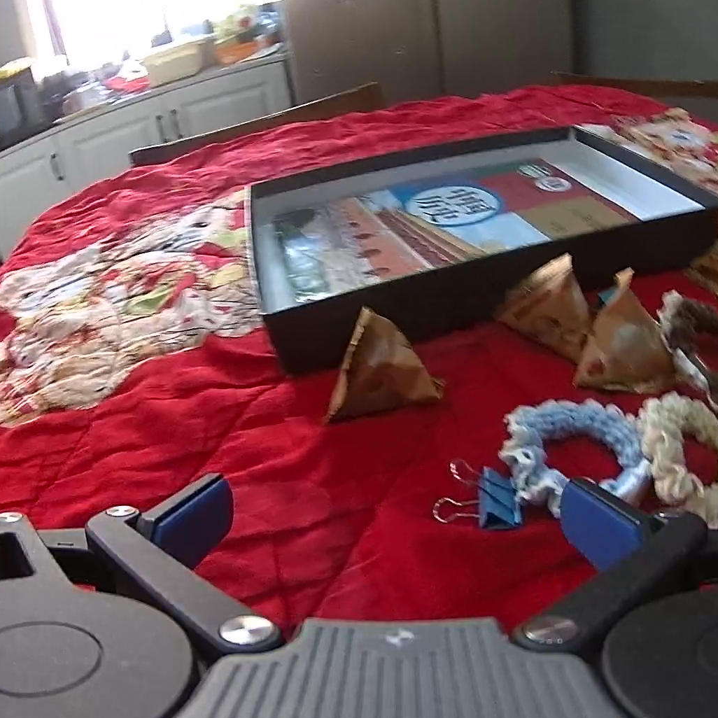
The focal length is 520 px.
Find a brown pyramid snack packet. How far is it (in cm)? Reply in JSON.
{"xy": [382, 375], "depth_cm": 23.7}
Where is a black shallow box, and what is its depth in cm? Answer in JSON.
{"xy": [433, 302], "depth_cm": 27.5}
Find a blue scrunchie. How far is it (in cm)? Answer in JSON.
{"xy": [553, 419], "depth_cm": 21.6}
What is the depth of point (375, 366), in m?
0.234
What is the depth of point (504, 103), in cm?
68.1
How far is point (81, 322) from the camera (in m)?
0.350
